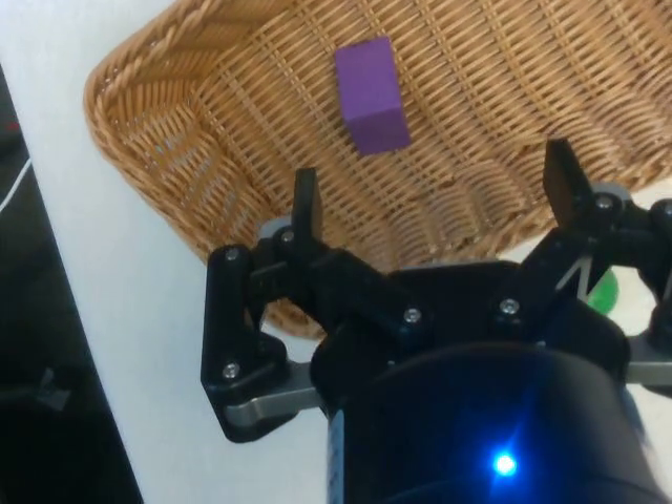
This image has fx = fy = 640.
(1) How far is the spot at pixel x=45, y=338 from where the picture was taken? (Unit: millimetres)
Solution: 1546 millimetres
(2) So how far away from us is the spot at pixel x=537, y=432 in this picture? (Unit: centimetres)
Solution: 10.4 centimetres
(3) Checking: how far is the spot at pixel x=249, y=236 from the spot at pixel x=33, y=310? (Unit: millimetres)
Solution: 1329 millimetres
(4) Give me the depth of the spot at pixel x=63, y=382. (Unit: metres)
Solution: 1.592 metres
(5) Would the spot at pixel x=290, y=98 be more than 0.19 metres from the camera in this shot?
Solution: Yep
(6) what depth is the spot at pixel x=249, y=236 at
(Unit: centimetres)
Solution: 37.9 centimetres
